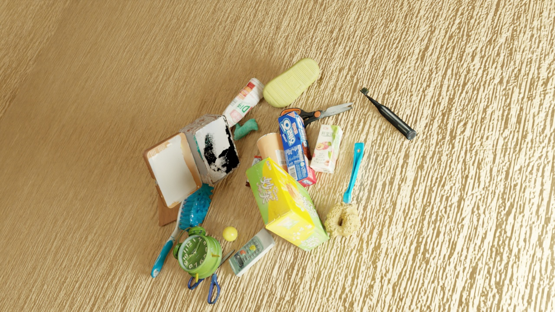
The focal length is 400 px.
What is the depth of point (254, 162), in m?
1.130
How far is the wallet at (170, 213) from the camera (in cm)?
127.1
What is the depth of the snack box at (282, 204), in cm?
92.0
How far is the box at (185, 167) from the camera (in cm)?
111.0
